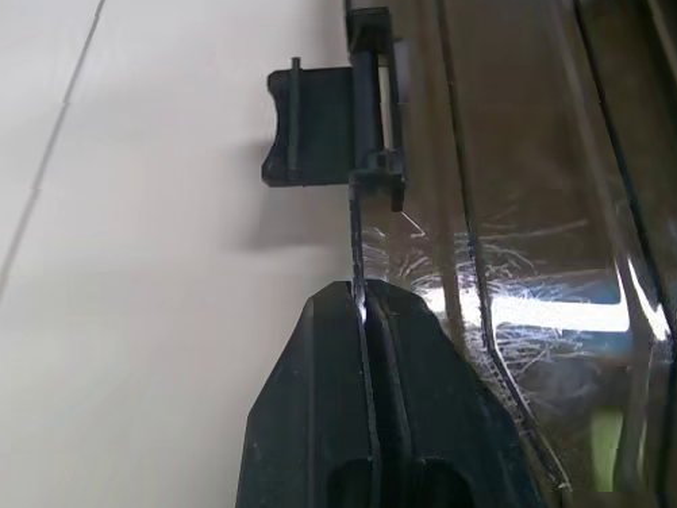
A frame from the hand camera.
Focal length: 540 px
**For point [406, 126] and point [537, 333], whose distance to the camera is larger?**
Of point [406, 126] and point [537, 333], the one with the larger depth is point [406, 126].

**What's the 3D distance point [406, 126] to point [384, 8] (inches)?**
Measured in 3D, the distance from point [406, 126] to point [384, 8] is 1.1 inches.

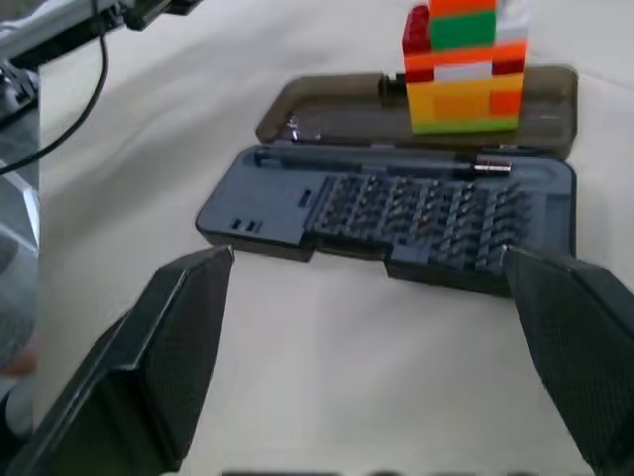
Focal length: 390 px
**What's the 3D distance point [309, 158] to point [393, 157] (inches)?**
Measured in 3D, the distance from point [309, 158] to point [393, 157] is 2.1 inches.

